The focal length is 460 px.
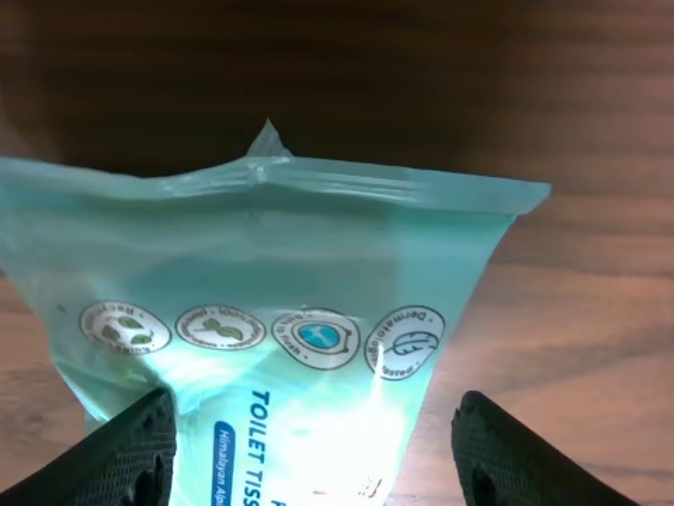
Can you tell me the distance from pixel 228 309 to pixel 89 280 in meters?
0.023

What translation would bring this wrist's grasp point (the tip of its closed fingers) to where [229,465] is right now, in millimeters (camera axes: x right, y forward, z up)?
(-18, 2, -12)

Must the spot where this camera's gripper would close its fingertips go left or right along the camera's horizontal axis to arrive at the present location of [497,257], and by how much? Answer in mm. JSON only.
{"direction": "right", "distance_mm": 38}

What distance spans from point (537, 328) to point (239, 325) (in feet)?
0.227

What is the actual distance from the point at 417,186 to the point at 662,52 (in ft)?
0.154

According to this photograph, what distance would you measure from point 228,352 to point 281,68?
0.160 ft

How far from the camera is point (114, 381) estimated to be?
0.279 feet

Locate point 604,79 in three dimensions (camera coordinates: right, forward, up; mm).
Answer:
(44, 77, 29)

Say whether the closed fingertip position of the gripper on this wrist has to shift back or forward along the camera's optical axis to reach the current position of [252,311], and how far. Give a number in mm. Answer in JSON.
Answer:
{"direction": "back", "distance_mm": 20}

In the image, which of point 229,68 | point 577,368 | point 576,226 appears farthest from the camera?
point 577,368

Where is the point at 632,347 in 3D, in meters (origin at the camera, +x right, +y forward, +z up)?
(0.071, 0.113, -0.023)

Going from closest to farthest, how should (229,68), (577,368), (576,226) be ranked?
(229,68) < (576,226) < (577,368)

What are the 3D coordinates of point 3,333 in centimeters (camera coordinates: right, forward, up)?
(-7.1, 9.3, -1.7)

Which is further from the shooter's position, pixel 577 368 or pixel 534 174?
pixel 577 368

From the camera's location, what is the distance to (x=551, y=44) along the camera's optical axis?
0.241 feet

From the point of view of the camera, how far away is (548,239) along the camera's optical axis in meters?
0.093

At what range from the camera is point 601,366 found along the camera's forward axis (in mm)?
115

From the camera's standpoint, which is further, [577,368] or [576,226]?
[577,368]

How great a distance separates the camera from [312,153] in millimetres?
79

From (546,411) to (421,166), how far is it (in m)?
0.081

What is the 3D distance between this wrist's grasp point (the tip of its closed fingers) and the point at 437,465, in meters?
0.057

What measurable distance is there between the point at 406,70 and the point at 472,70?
11 millimetres

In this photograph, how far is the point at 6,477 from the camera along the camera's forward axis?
11.9cm

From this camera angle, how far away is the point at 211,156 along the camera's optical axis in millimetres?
77

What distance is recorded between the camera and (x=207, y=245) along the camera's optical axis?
0.231ft

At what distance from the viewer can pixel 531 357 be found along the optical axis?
0.111 meters

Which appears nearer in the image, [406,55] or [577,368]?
[406,55]
